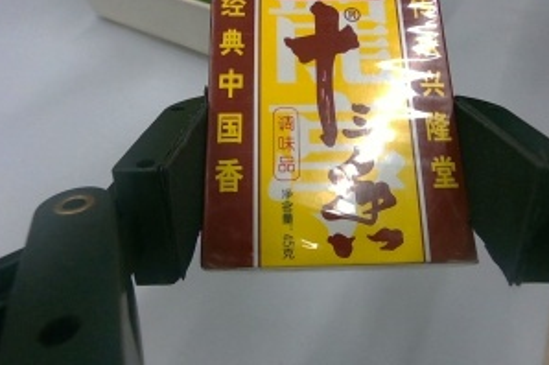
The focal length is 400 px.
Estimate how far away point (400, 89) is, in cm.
8.8
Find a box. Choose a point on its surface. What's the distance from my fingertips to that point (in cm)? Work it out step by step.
Where the fingertips would meet: pixel (341, 151), depth ≈ 11.2 cm
Box: pixel (336, 187), depth ≈ 8.0 cm
Ahead = object depth − fingertip depth = 8.0 − 11.2 = -3.2 cm
Right of the fingertips ≈ -0.4 cm
Down from the fingertips ≈ 0.7 cm
Distance = √(ahead² + right² + down²) = √((-3.2)² + (-0.4)² + 0.7²) = 3.3 cm
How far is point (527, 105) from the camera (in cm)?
25.8
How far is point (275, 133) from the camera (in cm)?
8.3
